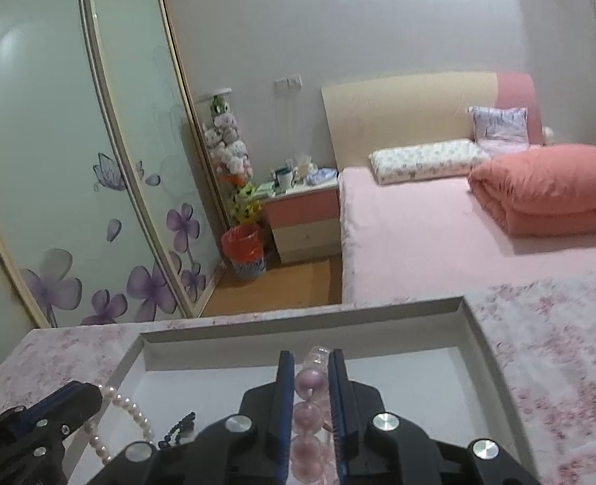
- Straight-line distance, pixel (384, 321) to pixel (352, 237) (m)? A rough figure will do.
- Roughly 1.0 meters.
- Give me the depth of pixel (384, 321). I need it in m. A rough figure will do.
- Roughly 0.3 meters.
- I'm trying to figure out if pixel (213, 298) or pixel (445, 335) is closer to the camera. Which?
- Pixel (445, 335).
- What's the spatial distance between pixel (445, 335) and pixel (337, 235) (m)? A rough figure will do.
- Roughly 1.7 meters.
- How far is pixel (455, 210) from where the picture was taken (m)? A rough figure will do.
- Roughly 1.2 meters.
